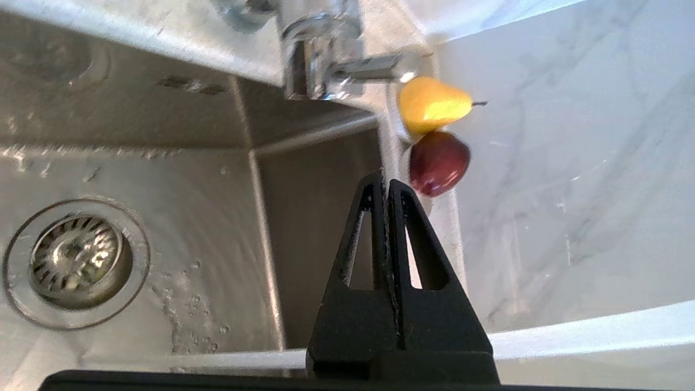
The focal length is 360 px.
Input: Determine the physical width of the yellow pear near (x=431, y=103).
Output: Looks like 8.7 cm.
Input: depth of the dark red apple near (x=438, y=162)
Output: That's 47.2 cm.
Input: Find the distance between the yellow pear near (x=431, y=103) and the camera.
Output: Its depth is about 48.0 cm.
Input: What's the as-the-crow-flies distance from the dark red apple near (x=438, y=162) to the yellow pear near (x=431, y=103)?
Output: Straight line: 8.1 cm.
